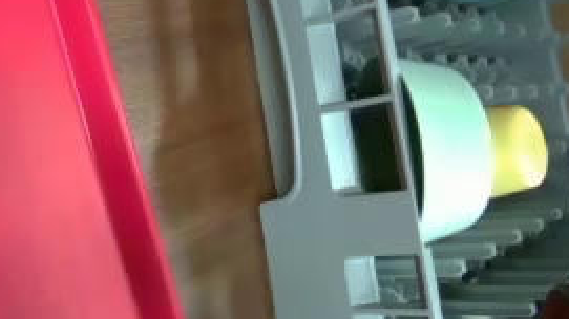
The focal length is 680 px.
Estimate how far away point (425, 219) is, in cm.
36.4
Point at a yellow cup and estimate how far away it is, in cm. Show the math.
Position in the image: (515, 141)
Opposite edges: (516, 107), (520, 192)
Apparent size = √((520 - 516)² + (192 - 107)²) = 85 px
Real size ≈ 6.0 cm
Distance = focal length × real size / apparent size = 680 × 6.0 / 85 = 48.0 cm
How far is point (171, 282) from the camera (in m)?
0.337
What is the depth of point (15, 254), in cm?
29.6
